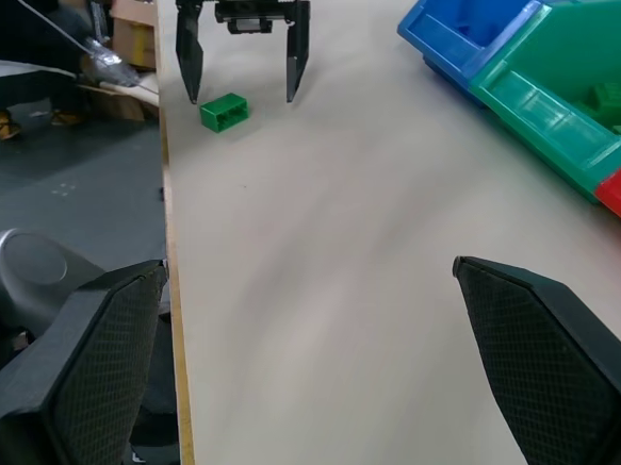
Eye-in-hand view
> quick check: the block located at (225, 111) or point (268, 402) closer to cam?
Point (268, 402), it seems.
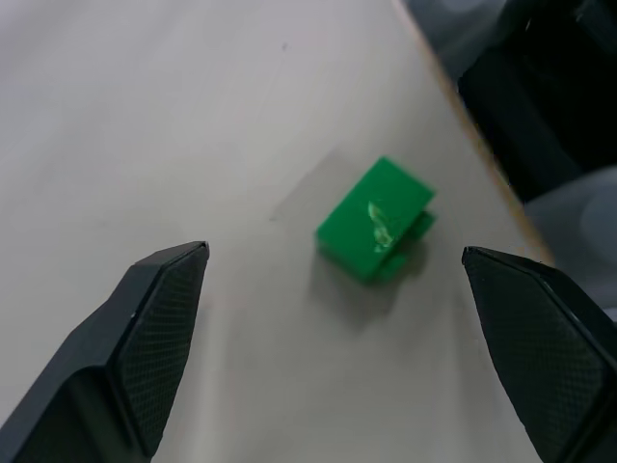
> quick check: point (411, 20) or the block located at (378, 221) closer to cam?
The block located at (378, 221), it seems.
